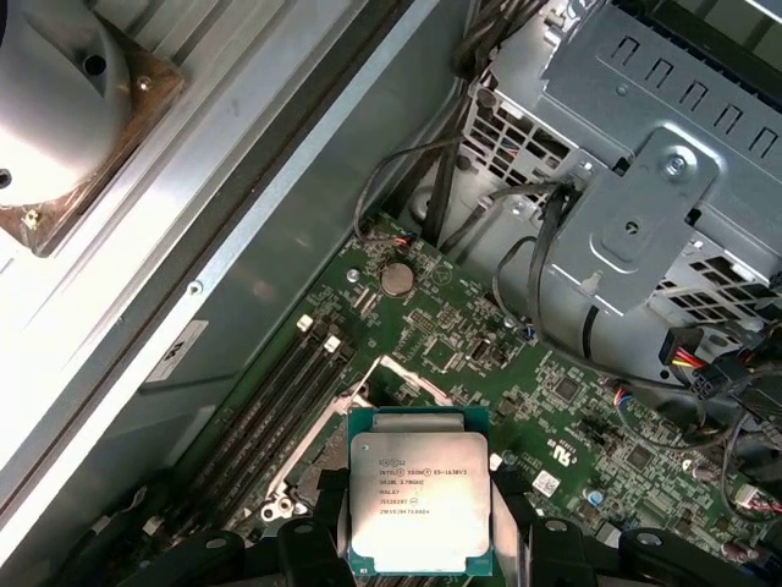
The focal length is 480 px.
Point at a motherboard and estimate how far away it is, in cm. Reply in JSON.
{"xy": [395, 327], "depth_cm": 29.9}
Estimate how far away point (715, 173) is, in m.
0.219
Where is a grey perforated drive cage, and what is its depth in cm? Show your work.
Pixel: (675, 231)
Endpoints: (571, 284), (714, 70)
Size in pixels = sqrt((714 - 571)^2 + (284 - 70)^2) = 257 px
Actual size ≈ 12.2 cm
Distance from the camera = focal length * actual size / size in pixels = 480 * 12.2 / 257 = 22.8 cm
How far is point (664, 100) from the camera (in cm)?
22.2
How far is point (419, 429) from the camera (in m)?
0.153
